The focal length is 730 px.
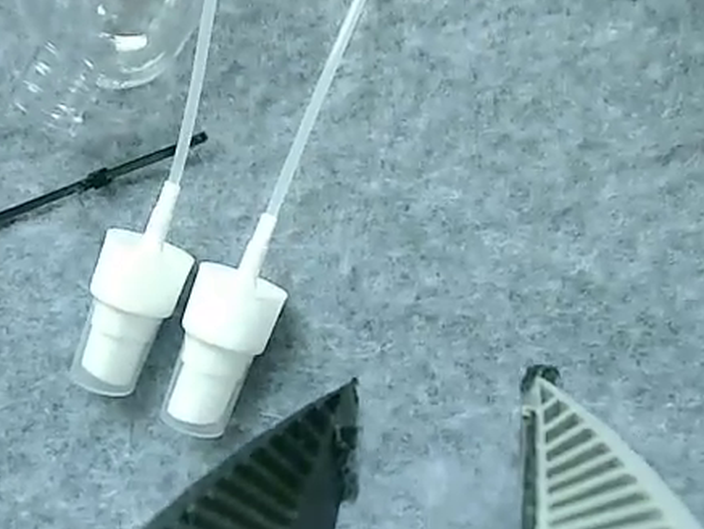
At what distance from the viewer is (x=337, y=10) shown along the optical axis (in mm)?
196

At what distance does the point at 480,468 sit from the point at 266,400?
0.191ft

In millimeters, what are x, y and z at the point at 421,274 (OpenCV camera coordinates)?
(18, 3, 183)

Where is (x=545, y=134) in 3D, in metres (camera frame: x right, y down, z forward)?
(0.047, -0.032, 0.178)

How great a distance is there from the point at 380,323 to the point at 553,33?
8.3 cm

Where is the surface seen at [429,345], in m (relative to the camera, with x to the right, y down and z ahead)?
(0.019, 0.020, 0.181)

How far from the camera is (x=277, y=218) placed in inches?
7.65

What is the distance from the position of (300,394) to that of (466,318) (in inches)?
1.87

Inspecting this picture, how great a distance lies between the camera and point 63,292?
211mm

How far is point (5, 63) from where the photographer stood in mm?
222

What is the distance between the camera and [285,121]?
19.6 cm

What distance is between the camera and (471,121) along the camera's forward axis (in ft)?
0.600

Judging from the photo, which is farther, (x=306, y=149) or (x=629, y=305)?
(x=306, y=149)

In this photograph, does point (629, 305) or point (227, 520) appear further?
point (629, 305)

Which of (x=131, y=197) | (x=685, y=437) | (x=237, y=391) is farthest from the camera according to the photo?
(x=131, y=197)

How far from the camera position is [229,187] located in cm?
19.9

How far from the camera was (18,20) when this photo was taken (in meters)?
0.222

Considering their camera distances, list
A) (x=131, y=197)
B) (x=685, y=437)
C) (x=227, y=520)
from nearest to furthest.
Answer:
(x=227, y=520)
(x=685, y=437)
(x=131, y=197)

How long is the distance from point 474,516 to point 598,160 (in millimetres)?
91

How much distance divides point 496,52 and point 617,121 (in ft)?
0.113

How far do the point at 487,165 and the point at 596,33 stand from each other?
0.040m

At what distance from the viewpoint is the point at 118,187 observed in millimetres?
208

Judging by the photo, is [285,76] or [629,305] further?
[285,76]
